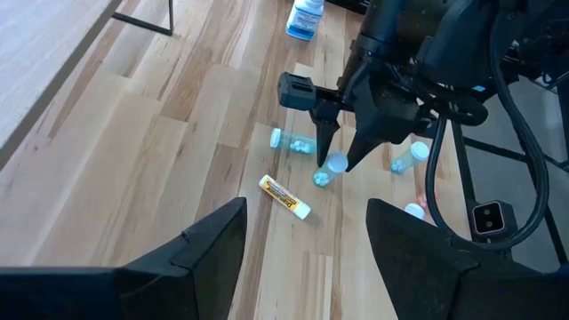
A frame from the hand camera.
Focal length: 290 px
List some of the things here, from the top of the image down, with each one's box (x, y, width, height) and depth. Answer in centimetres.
1. white cap: [270, 128, 11, 20]; 39.4 cm
2. white cap: [326, 152, 23, 21]; 35.3 cm
3. yellow lip balm tube: [259, 174, 52, 46]; 36.6 cm
4. white cap: [293, 202, 18, 18]; 36.3 cm

